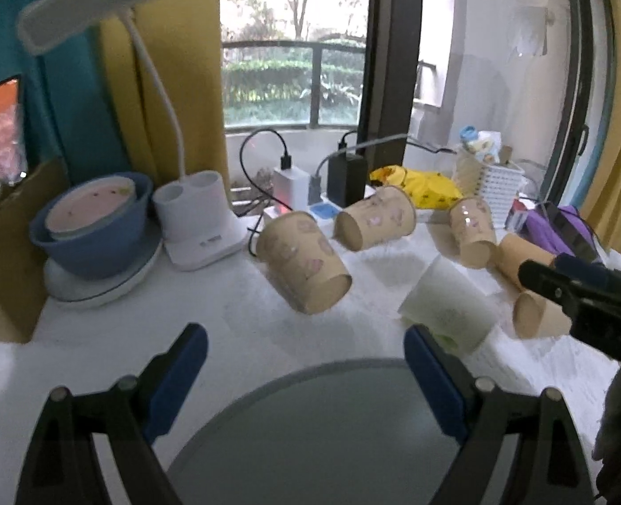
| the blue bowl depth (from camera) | 190 millimetres |
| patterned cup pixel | (303, 264) |
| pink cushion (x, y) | not found |
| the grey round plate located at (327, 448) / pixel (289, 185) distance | 270 millimetres |
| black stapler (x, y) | not in this picture |
